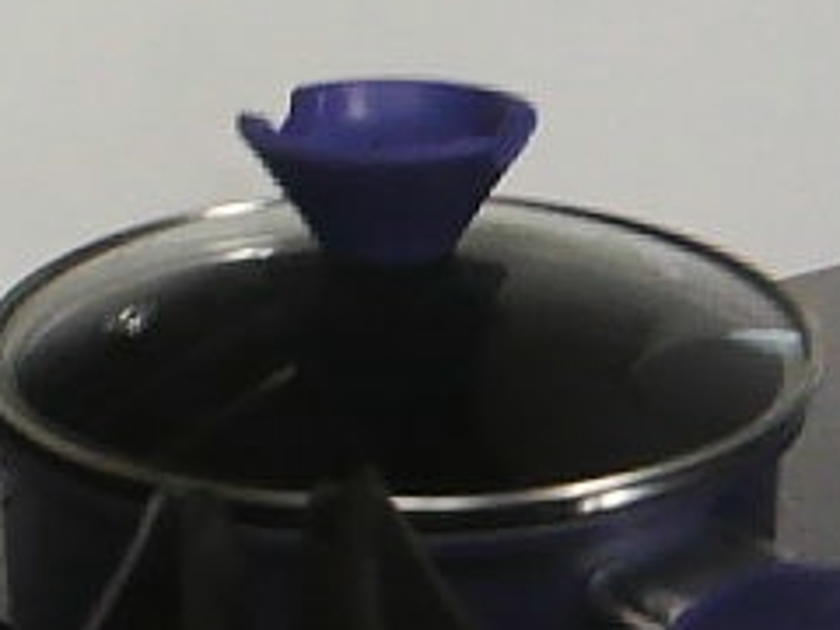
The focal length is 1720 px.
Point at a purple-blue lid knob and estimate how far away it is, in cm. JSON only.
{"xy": [386, 166], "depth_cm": 32.9}
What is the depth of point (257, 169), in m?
0.638
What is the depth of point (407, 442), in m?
0.303
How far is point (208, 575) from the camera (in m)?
0.096
